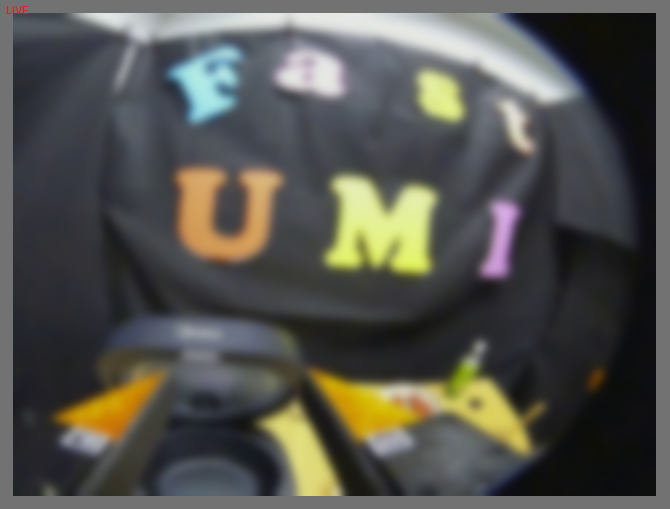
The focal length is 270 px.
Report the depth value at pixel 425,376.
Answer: 0.840 m
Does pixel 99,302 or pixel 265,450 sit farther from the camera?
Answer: pixel 99,302
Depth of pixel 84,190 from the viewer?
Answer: 0.524 m
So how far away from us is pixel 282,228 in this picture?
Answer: 0.767 m
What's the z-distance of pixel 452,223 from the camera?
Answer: 0.814 m
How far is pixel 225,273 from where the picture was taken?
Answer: 0.752 m
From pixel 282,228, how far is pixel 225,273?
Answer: 0.233 m
